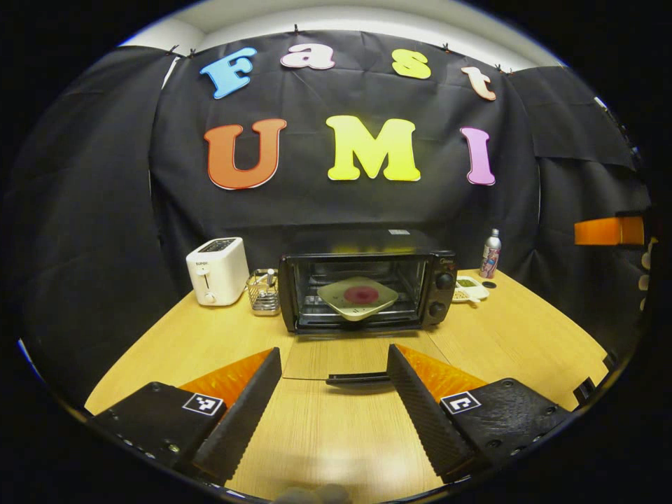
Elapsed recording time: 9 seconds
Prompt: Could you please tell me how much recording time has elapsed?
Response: The elapsed recording time is 9 seconds.

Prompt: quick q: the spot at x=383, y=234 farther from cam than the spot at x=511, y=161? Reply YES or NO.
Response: NO

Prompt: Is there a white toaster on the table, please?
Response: Yes, there is.

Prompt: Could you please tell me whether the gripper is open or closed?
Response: It is open.

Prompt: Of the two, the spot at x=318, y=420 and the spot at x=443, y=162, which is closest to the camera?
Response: spot at x=318, y=420

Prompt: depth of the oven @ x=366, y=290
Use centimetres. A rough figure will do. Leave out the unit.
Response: 45

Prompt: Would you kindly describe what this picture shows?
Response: A fisheye view past two gripper fingers shows a wooden table with a black toaster oven, a white toaster and other small items, in front of a dark curtain with colourful letters.

